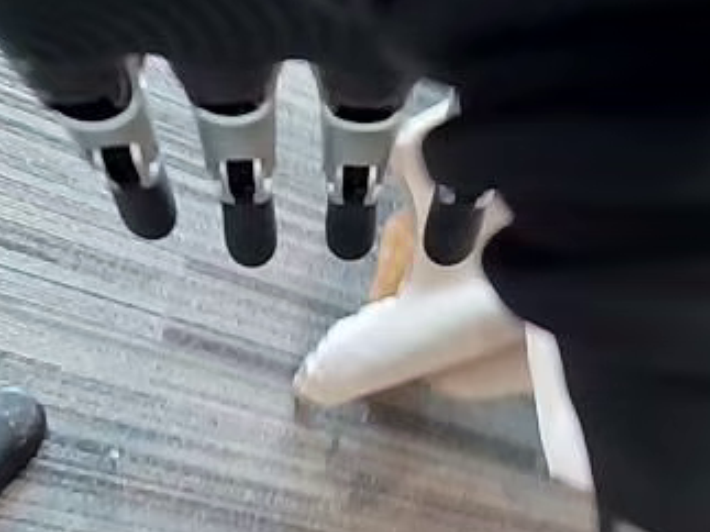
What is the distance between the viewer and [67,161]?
1.870 feet

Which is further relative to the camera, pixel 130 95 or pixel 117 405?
pixel 117 405

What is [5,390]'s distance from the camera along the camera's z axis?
1.699 ft

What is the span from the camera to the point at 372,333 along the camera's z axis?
0.509 meters

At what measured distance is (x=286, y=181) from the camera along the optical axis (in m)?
0.646

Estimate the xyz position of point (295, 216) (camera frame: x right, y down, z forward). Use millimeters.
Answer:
(-58, -46, 644)

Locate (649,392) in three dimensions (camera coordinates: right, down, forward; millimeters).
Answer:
(29, 12, 65)

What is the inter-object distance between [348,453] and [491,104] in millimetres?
601

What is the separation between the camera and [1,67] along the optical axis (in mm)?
559

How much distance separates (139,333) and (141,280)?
0.153ft

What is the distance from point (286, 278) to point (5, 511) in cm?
31.2

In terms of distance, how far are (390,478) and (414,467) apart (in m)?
0.028

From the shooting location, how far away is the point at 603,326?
63 mm

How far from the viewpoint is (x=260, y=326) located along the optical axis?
2.020ft

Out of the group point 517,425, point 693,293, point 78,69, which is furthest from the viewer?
point 517,425

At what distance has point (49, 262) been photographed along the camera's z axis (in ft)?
1.814

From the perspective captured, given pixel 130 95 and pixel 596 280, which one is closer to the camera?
pixel 596 280

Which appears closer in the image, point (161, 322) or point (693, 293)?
point (693, 293)

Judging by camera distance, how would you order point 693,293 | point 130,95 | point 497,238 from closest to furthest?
point 693,293 < point 497,238 < point 130,95

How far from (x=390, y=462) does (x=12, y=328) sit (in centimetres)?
36.7

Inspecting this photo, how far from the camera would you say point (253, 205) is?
17.4 centimetres

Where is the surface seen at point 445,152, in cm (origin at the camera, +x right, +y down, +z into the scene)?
(0.9, -1.2, 7.2)

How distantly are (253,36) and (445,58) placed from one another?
0.027m
